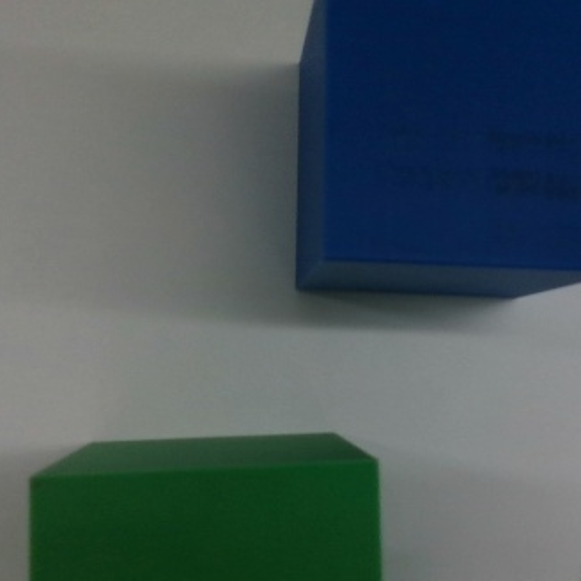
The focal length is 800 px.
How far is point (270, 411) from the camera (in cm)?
16.6
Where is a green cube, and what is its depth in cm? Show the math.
Location: (206, 534)
Opposite edges: (30, 535), (379, 535)
Size in pixels = 379 - 30 = 349 px
True size ~ 4.9 cm
Distance from the camera = focal length * true size / size in pixels = 800 * 4.9 / 349 = 11.2 cm
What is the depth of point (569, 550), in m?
0.172
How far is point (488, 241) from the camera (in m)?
0.117
